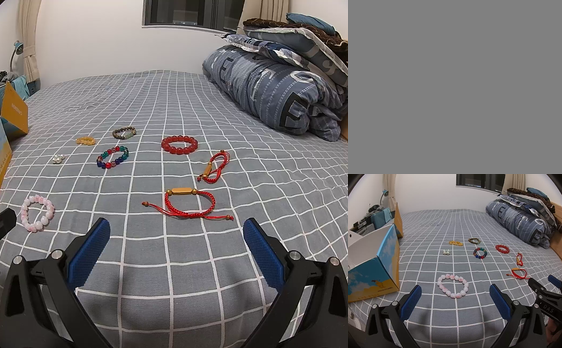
**Question:** Is it the surface at <511, 277> or the surface at <430, 219> that's farther from the camera?
**Answer:** the surface at <430, 219>

**Question:** am i right that the surface at <461, 214> is further from camera than the surface at <525, 242>
Answer yes or no.
**Answer:** yes

**Question:** Tell me how far into the scene the surface at <435, 252> sits, measured from the camera. Report lengths in mm. Roughly is fine.
**Answer:** 303 mm

**Question:** how far away is the surface at <441, 228> from the camera in this shot
Report lengths in mm. Roughly is fine.
**Answer:** 567 mm

**Question:** Determine the distance from the surface at <511, 277> to the surface at <403, 222>. Report lengths in mm. Roughly is fine.
**Answer:** 1103 mm

**Question:** Could you tell me how far apart the surface at <435, 252> and the surface at <461, 214> really are? Report lengths in mm. Roughly is fine.
**Answer:** 819 mm

**Question:** How much distance separates the camera from the surface at <403, 222>? Report lengths in mm. Roughly is fine.
**Answer:** 789 mm

**Question:** What's the as-the-crow-flies distance from the surface at <441, 228> to the surface at <430, 219>? Report lengths in mm. Roughly is fine.
**Answer:** 365 mm

